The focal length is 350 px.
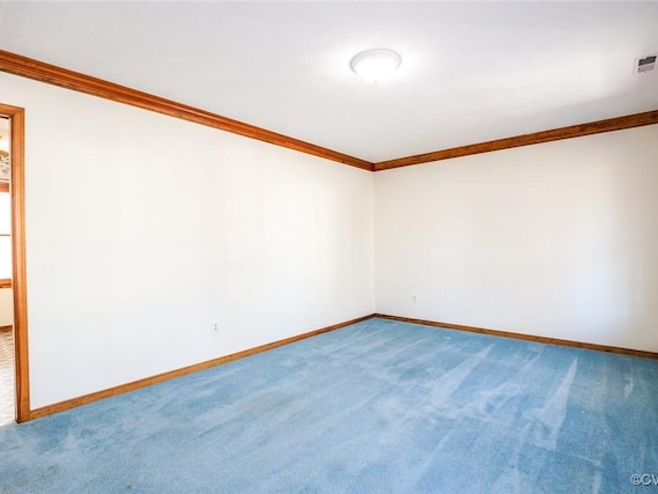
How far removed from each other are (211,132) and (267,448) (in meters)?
2.99

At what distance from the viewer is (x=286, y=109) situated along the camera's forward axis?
350 centimetres

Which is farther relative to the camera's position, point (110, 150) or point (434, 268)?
point (434, 268)

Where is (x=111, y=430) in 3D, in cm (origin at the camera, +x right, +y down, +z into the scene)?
(-147, 125, 240)

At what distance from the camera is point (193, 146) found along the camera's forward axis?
3530 mm

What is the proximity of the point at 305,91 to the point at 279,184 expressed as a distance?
1506 millimetres

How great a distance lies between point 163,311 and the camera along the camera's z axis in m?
3.30

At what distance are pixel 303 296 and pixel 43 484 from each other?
3158 mm

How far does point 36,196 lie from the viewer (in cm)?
261

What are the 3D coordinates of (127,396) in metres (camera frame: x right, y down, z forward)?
(-1.67, 1.24, 2.93)

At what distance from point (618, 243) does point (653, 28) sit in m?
2.44

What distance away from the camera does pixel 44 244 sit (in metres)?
2.65

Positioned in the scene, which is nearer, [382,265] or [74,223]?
[74,223]

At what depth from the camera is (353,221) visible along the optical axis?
5.60m

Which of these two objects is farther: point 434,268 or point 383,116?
point 434,268

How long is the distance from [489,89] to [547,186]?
190 cm

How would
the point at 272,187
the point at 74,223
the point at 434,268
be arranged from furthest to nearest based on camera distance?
the point at 434,268
the point at 272,187
the point at 74,223

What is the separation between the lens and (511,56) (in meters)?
2.51

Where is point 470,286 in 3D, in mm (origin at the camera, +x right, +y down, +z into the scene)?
(1996, 555, 4933)

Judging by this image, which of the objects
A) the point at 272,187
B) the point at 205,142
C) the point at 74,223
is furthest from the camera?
the point at 272,187

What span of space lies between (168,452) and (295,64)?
2737mm

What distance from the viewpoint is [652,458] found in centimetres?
197

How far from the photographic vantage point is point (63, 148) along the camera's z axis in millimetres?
2732
